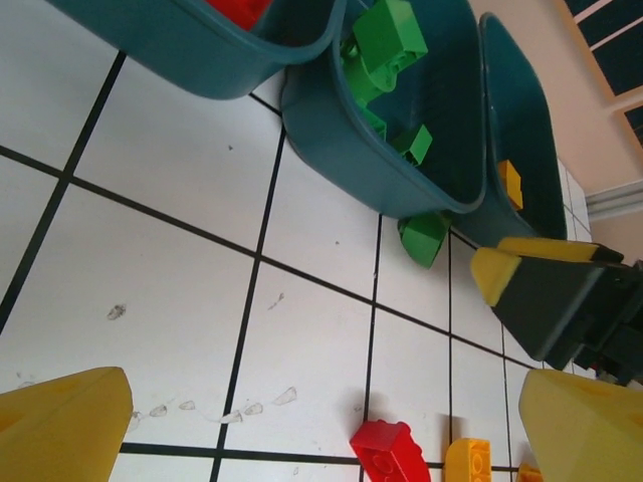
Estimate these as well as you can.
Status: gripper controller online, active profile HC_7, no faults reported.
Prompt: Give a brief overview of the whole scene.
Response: Toy bricks lie on a white surface with a black grid, and others sit in a row of open bins. The bricks appear to be sorted by colour in the bins, with some still loose outside them. Yellow-tipped gripper parts show at the edges of the view.

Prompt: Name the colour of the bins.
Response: Dark teal blue.

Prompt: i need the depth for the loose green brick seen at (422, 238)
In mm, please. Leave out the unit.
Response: 309

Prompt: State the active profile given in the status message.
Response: The active profile is HC_7.

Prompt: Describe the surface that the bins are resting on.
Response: The bins are resting on a white surface marked with a grid of black lines.

